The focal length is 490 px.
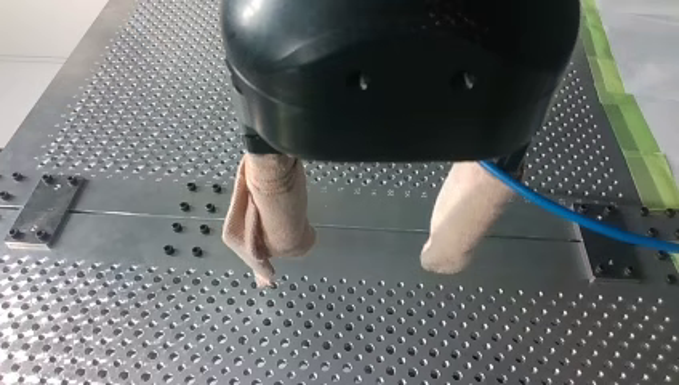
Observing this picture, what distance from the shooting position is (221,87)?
0.70 meters

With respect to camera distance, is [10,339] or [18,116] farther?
[18,116]

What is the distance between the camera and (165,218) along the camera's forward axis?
550 millimetres

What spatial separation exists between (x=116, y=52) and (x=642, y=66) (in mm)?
806

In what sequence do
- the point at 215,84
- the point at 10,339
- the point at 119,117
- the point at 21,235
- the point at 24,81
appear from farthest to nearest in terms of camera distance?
the point at 24,81, the point at 215,84, the point at 119,117, the point at 21,235, the point at 10,339

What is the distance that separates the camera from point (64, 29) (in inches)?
69.94

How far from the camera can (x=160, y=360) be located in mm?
448

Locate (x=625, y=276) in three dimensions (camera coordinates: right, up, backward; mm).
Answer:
(289, -71, -504)

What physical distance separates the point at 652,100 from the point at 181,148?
0.65 meters

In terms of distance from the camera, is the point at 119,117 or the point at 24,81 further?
the point at 24,81

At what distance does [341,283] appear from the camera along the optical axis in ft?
1.64

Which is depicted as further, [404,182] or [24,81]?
[24,81]

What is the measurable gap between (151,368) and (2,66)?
1.93m

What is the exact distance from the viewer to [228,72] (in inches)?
28.40

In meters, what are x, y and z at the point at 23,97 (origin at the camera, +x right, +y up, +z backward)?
(-1.146, 0.393, -1.735)

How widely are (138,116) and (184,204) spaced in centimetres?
18.1

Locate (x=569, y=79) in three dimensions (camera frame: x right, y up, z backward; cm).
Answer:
(32.8, 18.7, -71.5)

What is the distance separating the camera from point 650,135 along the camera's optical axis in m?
0.64

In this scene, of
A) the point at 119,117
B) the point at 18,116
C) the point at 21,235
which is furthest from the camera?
the point at 18,116

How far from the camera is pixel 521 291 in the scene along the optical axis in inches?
19.55

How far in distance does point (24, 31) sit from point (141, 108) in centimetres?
151.6

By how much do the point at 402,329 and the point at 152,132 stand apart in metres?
0.41

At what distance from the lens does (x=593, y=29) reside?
0.80 m
